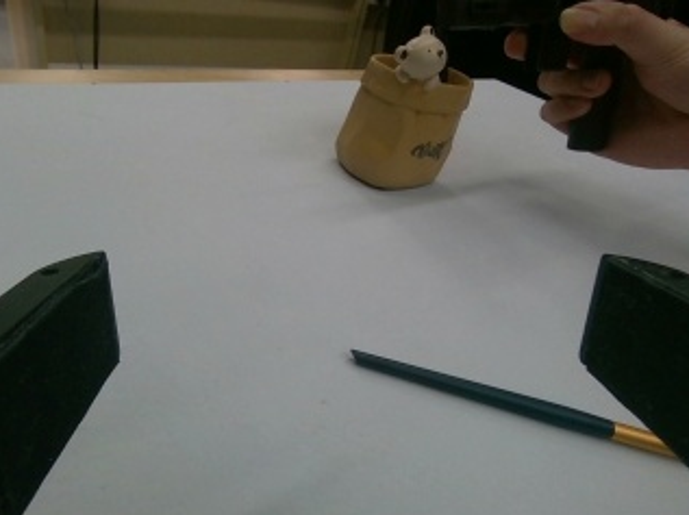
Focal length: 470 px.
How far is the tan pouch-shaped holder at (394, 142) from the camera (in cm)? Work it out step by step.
Actual size ≈ 7.0 cm
Opposite edges: (378, 185), (416, 84)
Size in the image = sqrt((416 - 378)^2 + (185 - 84)^2) = 108 px
Depth = focal length * actual size / size in the image = 470 * 7.0 / 108 = 30.5 cm
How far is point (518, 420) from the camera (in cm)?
19.1
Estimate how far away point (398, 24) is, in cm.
159.3
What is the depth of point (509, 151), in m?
0.464
